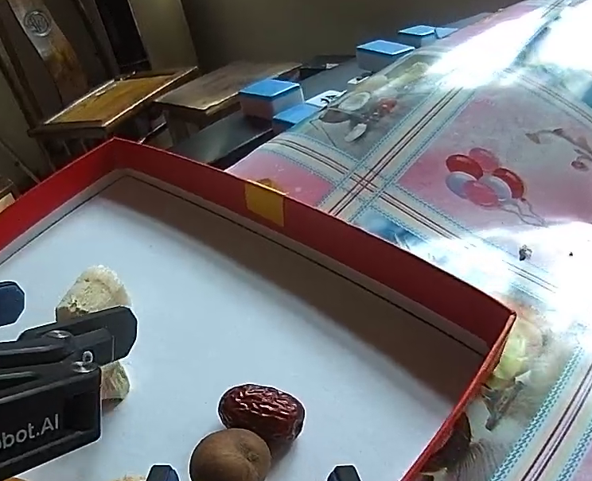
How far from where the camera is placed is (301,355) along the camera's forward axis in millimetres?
185

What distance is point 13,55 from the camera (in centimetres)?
135.1

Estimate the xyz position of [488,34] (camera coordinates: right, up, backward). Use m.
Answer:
(0.152, 0.171, -0.347)

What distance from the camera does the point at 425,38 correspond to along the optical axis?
45.0cm

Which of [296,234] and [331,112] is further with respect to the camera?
[331,112]

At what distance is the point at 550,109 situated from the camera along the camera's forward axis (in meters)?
0.285

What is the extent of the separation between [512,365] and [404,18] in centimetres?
139.2

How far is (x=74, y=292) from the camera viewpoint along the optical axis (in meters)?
0.188

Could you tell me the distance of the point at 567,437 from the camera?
14.9cm

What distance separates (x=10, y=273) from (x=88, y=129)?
1.154 metres

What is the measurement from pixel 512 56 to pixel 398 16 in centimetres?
118.0

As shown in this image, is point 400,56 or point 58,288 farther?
point 400,56

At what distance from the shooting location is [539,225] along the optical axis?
0.243 metres

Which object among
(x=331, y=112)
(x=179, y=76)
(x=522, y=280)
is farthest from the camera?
(x=179, y=76)

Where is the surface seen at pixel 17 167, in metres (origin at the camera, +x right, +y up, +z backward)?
(-1.088, 0.348, -1.733)

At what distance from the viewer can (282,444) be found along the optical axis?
151mm

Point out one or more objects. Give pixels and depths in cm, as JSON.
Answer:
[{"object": "brown round fruit", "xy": [231, 463], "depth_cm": 13.1}, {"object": "wrinkled red date", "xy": [262, 412], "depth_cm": 14.9}]

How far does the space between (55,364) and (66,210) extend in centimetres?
21.4
